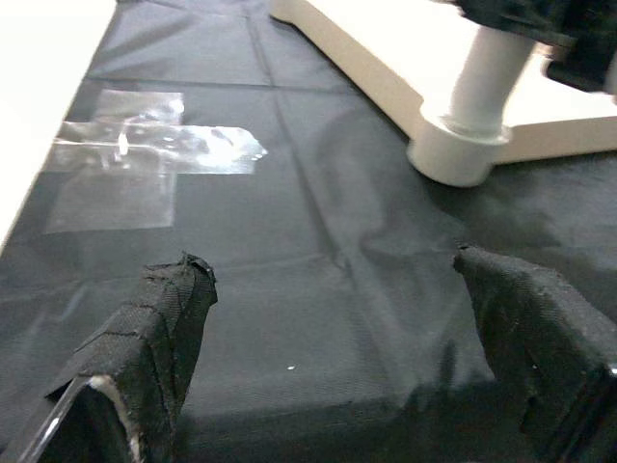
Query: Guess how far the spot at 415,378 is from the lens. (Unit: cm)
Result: 15.6 centimeters or so.
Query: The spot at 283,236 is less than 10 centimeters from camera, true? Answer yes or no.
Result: no
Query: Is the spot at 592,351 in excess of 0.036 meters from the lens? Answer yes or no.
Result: yes
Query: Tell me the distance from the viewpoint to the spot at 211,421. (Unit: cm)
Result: 13.5 centimeters.
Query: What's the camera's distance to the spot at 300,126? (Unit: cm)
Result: Roughly 28.8 centimeters.
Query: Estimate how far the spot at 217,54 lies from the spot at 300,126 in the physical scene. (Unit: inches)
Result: Approximately 5.6 inches.
